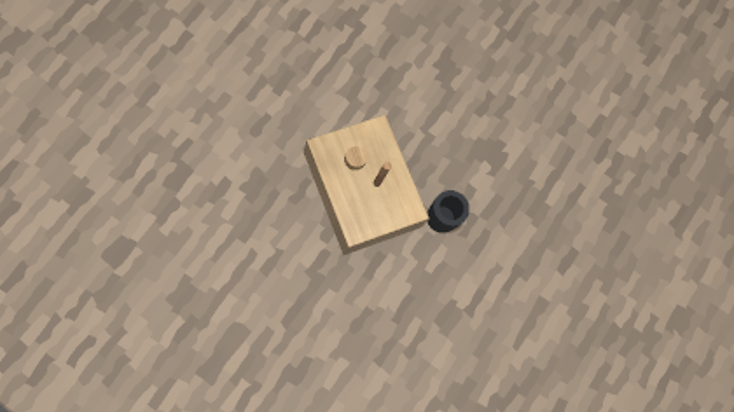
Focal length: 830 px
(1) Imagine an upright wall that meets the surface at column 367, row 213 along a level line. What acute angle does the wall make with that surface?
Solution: 90°
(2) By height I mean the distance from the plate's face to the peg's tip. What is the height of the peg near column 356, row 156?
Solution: 0.01 meters
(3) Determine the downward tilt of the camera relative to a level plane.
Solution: 72°
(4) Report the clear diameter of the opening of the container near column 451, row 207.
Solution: 0.02 meters
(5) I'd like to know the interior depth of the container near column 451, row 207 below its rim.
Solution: 0.03 meters
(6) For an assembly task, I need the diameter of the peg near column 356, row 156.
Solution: 0.02 meters
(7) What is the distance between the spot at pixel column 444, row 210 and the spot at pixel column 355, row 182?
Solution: 0.09 meters
